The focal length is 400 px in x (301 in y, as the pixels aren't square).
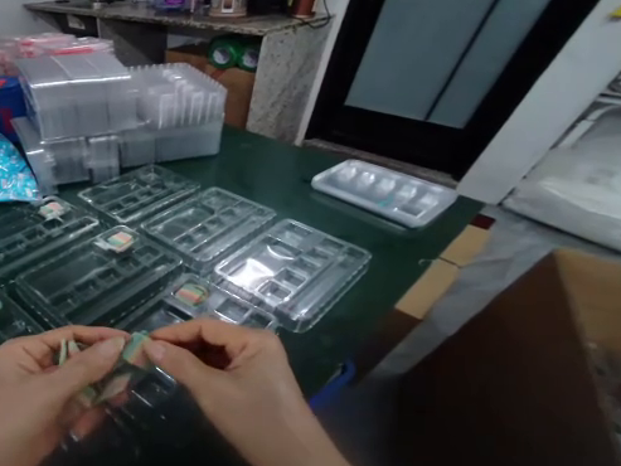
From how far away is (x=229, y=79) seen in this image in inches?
62.77

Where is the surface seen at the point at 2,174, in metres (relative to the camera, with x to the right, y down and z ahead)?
(-0.397, -0.094, 0.429)

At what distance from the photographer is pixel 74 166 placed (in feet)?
1.606

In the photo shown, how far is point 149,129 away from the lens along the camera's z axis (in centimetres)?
51.8

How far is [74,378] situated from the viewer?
20.9 cm

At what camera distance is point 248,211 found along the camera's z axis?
1.782ft

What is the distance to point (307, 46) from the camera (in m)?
1.559

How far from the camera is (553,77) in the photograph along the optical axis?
1613mm

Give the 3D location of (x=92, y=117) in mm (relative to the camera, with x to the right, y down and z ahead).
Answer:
(-263, -194, 438)

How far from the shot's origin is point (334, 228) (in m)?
0.565

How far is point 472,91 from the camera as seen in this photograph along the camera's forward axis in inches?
71.60
